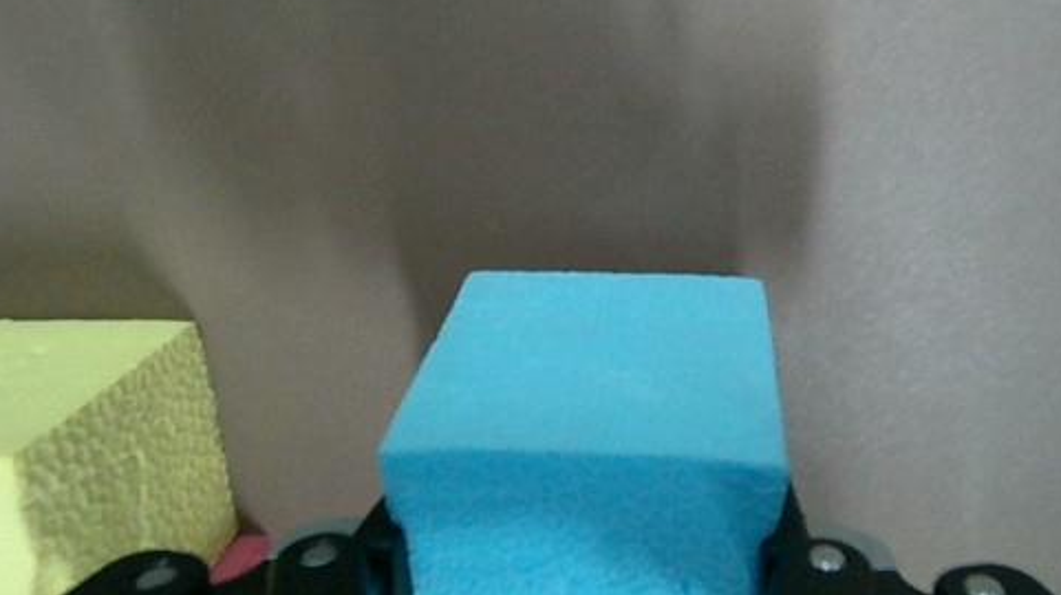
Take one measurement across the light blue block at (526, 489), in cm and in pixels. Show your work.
True span: about 5.5 cm
Endpoints: (387, 489), (784, 489)
Apparent span = 784 - 387 = 397 px
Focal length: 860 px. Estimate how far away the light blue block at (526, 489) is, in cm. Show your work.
Depth = focal length * true span / apparent span = 860 * 5.5 / 397 = 11.9 cm
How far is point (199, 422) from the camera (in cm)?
19.7
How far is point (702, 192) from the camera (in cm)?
18.3
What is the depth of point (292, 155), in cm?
18.7
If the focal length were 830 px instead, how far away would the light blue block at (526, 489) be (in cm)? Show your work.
Depth = focal length * true span / apparent span = 830 * 5.5 / 397 = 11.5 cm
